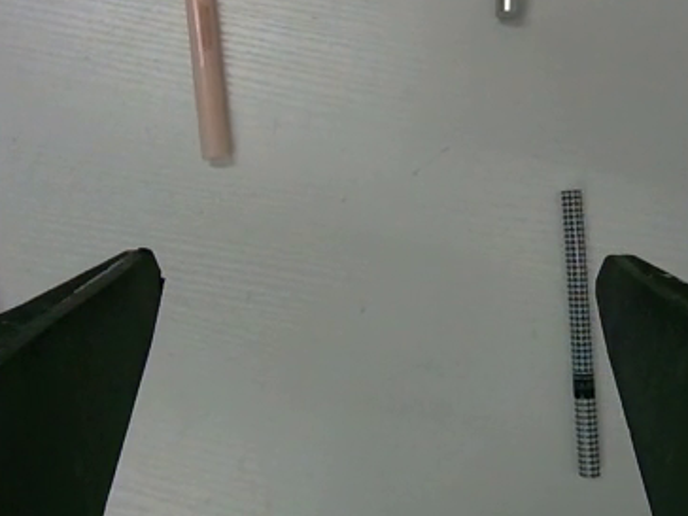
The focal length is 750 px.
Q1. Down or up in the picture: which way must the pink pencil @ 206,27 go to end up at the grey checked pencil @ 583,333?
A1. down

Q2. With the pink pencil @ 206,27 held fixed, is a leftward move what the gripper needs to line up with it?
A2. Yes.

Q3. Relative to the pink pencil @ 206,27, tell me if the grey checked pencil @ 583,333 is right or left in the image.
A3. right

